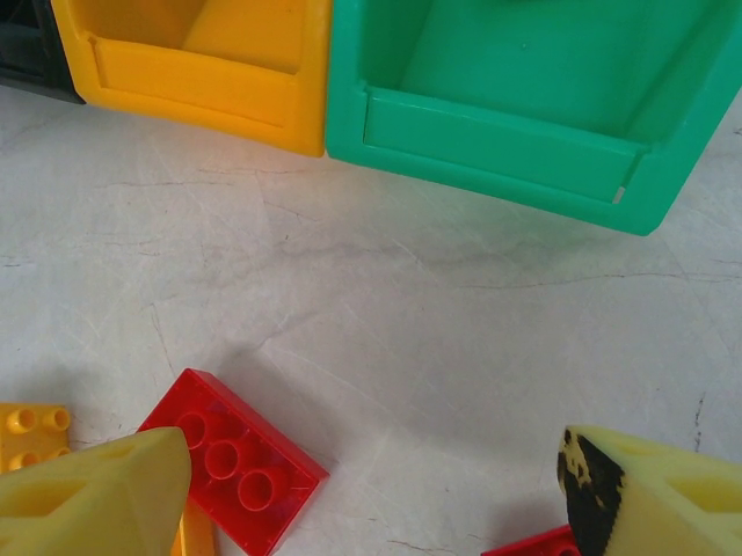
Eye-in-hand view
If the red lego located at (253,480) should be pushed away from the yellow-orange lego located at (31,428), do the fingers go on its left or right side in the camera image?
Left.
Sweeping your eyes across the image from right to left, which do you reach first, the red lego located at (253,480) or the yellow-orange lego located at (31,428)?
The red lego.
